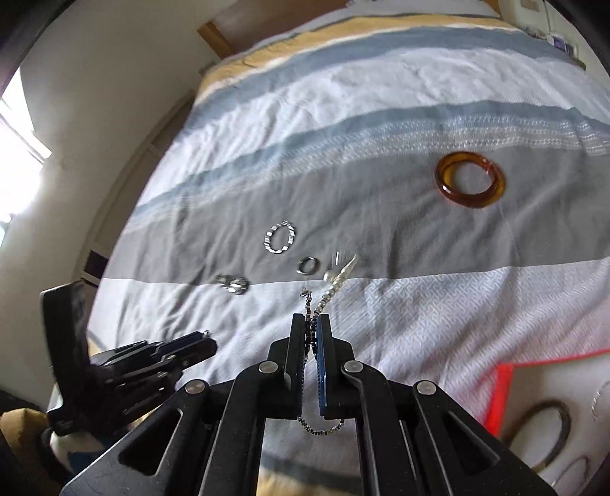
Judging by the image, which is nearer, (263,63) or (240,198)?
(240,198)

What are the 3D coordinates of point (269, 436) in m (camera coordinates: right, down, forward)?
(-0.039, 0.169, 0.177)

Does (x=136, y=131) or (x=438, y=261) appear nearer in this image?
(x=438, y=261)

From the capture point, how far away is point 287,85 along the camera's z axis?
537mm

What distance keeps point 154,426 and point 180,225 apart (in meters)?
0.438

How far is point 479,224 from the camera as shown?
0.178 m

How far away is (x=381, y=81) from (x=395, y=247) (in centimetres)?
36.6

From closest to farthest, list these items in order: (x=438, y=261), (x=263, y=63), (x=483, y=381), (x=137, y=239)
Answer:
(x=483, y=381) → (x=438, y=261) → (x=137, y=239) → (x=263, y=63)

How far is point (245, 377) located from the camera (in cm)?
6.8

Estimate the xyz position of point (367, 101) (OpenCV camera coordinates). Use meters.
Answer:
(0.099, -0.272, 0.328)

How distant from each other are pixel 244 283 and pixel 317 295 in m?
0.099

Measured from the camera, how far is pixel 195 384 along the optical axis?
0.060 metres

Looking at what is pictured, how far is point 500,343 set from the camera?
0.132m

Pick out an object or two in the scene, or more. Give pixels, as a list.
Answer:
- silver chain necklace [328,298]

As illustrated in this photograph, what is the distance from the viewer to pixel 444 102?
0.255 m

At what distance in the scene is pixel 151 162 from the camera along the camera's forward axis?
121.5 centimetres

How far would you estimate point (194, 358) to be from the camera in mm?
171

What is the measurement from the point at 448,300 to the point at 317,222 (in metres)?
0.159
